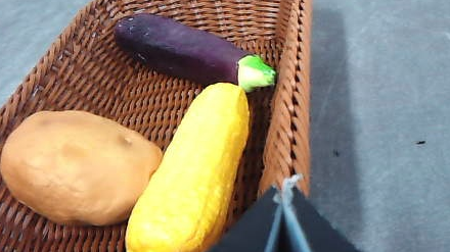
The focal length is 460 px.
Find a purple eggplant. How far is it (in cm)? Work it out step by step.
Position in the image: (184, 49)
Opposite edges: (186, 78), (203, 30)
Apparent size = sqrt((203 - 186)**2 + (78 - 30)**2) = 51 px
Actual size ~ 3.8 cm
Depth = focal length * actual size / apparent size = 460 * 3.8 / 51 = 34.3 cm
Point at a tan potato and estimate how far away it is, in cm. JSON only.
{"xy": [77, 166], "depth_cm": 22.8}
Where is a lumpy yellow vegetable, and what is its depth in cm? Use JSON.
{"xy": [190, 172], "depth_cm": 22.4}
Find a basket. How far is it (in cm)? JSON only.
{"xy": [75, 68], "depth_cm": 34.1}
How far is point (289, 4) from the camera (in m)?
0.358
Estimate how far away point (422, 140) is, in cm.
28.4
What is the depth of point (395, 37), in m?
0.378
